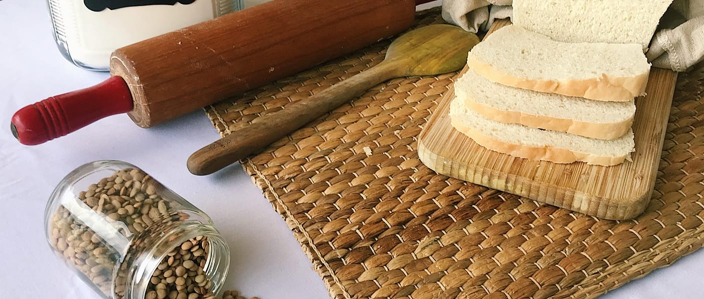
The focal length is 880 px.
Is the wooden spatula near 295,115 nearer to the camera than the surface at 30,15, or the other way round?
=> The wooden spatula near 295,115.
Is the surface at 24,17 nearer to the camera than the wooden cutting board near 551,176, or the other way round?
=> The wooden cutting board near 551,176.
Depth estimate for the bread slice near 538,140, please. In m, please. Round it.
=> 0.59 meters.
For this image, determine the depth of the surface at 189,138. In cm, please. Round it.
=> 66 centimeters.
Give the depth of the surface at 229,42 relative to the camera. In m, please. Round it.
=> 0.66 meters.
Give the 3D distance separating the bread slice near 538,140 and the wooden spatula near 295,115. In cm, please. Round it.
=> 18 centimeters.
